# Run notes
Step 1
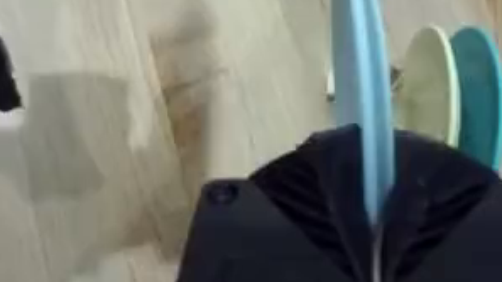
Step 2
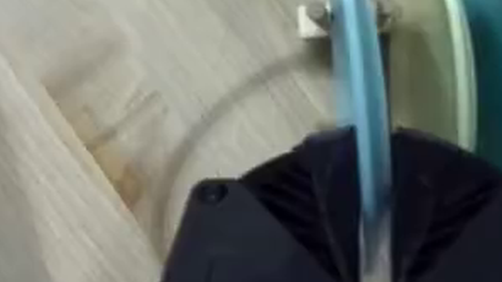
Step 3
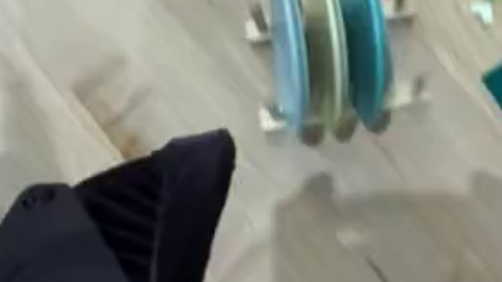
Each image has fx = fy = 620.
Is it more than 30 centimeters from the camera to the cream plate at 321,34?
yep
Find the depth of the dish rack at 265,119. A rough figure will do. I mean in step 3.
46 centimeters
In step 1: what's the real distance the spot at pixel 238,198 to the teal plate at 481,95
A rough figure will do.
19 centimeters
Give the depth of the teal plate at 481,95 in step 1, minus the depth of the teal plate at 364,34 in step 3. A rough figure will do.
-6 centimeters
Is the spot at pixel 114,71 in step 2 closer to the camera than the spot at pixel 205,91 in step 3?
yep
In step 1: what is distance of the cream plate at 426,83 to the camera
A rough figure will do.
33 centimeters
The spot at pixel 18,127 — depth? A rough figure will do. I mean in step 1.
43 centimeters
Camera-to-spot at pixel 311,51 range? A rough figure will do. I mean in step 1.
42 centimeters
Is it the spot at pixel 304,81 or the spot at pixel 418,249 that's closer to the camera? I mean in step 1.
the spot at pixel 418,249
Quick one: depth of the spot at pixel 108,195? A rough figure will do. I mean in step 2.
33 centimeters
